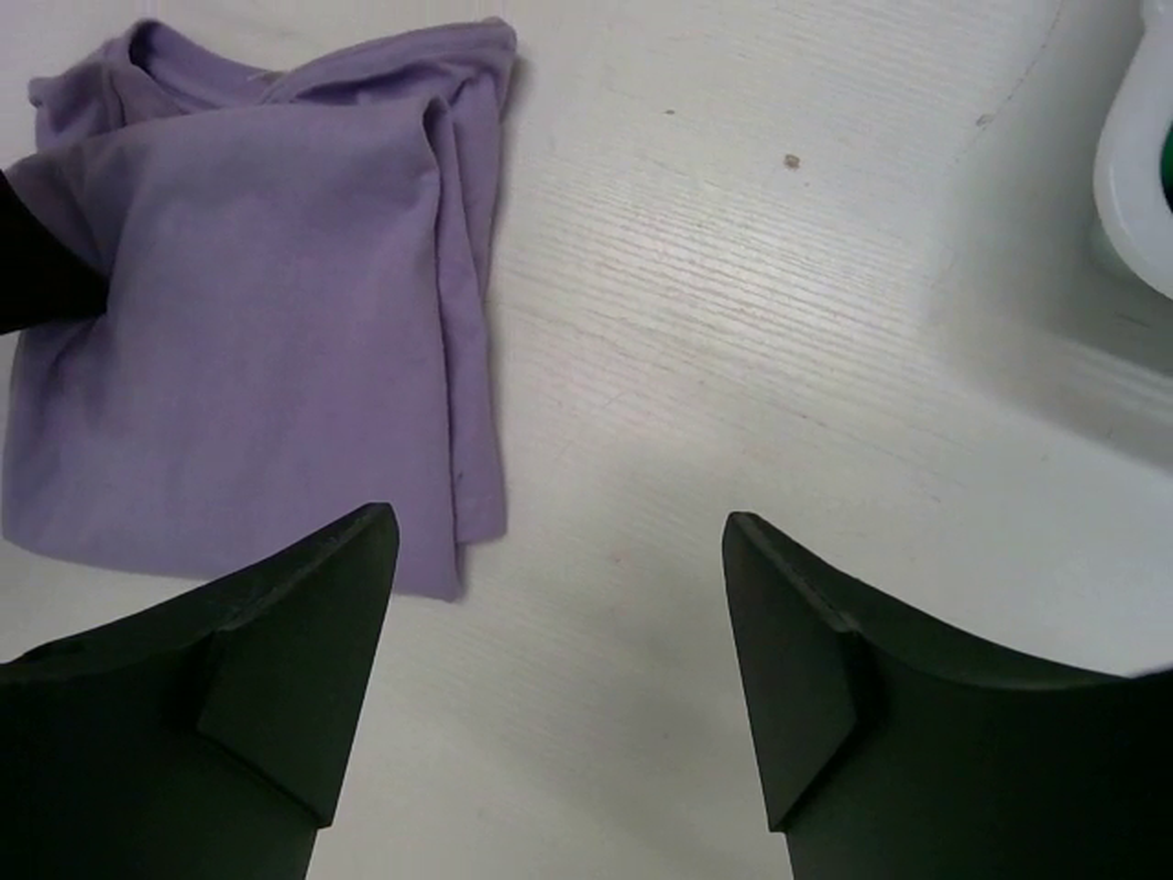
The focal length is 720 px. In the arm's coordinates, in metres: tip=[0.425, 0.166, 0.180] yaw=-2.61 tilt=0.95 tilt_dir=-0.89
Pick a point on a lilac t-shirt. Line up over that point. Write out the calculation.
Lilac t-shirt: at (279, 374)
Going straight down, the gripper lands at: (650, 509)
Error right in the picture ≈ -0.176 m
Error up in the picture ≈ 0.060 m
Picture right, in the arm's axes = (cos(yaw), sin(yaw)) = (cos(-2.61), sin(-2.61)) = (-0.862, -0.507)
Picture up, in the arm's axes = (-sin(yaw), cos(yaw)) = (0.507, -0.862)
Move = error right × picture right + error up × picture up = -0.176 × (-0.862, -0.507) + 0.060 × (0.507, -0.862) = (0.182, 0.038) m
Goal = tip + move = (0.425, 0.166) + (0.182, 0.038) = (0.607, 0.204) m
Distance to move = √(0.182² + 0.038²) = 0.186 m
Lined up before the move (within 0.02 m)? 0.186 ≥ 0.02, so no
